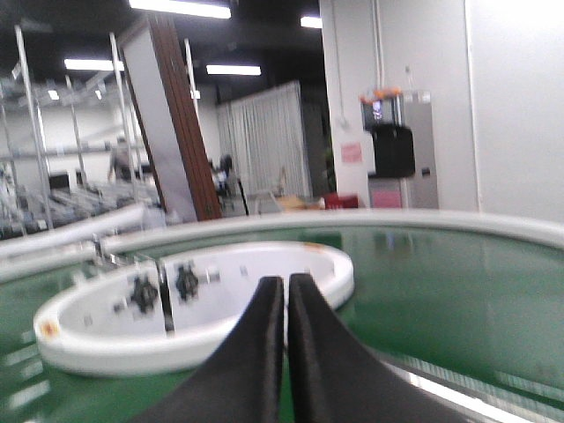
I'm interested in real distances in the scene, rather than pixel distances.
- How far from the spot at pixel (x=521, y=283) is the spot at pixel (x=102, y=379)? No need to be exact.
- 0.73 m
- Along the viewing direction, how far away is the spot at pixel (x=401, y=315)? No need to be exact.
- 0.73 m
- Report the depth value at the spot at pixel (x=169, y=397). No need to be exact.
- 0.06 m
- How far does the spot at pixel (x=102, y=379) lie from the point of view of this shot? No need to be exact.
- 0.62 m
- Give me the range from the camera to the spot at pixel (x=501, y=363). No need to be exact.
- 0.55 m
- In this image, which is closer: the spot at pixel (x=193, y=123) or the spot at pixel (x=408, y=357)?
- the spot at pixel (x=408, y=357)
